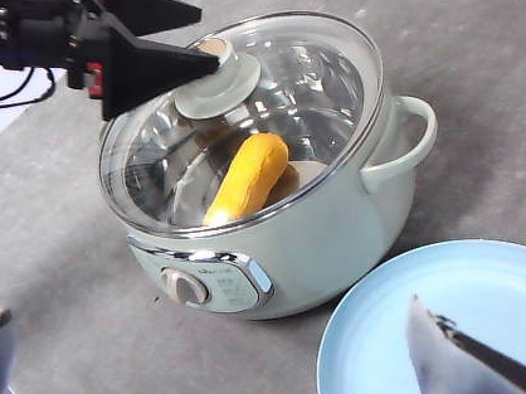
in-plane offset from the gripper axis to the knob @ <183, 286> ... 2.3 cm to the left, then 12.0 cm down.
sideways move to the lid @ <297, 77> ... 6.9 cm to the right.
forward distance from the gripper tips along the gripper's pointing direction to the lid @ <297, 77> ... 36.7 cm.
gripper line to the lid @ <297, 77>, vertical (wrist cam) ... 0.8 cm up.
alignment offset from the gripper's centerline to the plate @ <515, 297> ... 20.8 cm to the right, then 12.4 cm down.
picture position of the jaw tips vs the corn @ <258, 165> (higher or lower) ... Lower.
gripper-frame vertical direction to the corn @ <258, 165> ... Down.
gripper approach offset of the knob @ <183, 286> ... 24.0 cm.
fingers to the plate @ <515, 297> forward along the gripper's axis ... 23.2 cm.
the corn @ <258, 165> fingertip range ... 33.7 cm.
